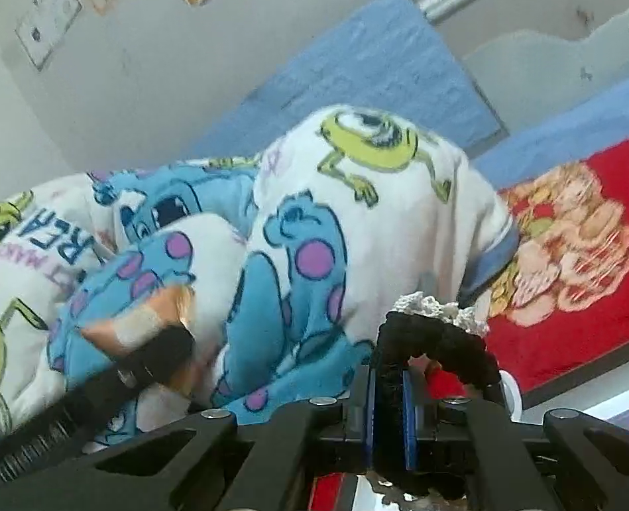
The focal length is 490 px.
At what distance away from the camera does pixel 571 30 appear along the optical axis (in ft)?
2.741

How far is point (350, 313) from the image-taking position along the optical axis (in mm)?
396

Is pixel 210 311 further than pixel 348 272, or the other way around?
pixel 210 311

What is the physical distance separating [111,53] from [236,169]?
0.840 m

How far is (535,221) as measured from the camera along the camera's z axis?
20.95 inches

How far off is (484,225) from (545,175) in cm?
15.6

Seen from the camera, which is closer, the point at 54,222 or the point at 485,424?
the point at 485,424

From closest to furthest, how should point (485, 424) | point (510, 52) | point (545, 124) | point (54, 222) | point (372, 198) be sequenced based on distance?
point (485, 424)
point (372, 198)
point (54, 222)
point (545, 124)
point (510, 52)

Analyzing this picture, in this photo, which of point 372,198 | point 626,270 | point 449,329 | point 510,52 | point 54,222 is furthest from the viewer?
point 510,52

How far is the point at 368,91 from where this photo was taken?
1.042 m

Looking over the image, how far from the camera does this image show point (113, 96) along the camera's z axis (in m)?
1.256

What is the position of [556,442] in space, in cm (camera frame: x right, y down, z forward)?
(4.2, 3.3, 7.5)

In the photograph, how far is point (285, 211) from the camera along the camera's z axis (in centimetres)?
44.6

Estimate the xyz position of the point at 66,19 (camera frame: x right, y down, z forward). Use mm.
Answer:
(-740, -665, 1178)

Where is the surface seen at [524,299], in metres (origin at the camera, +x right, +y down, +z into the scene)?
(0.196, 0.041, 0.433)

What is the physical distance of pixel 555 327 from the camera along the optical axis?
367mm

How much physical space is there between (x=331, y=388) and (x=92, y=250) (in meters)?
0.422

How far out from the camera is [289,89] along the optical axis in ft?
3.590

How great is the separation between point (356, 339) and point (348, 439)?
30.8cm

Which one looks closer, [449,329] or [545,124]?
[449,329]

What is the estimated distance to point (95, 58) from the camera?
3.981 ft

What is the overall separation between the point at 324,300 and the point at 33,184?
1.253 meters

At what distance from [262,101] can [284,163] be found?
68.8cm
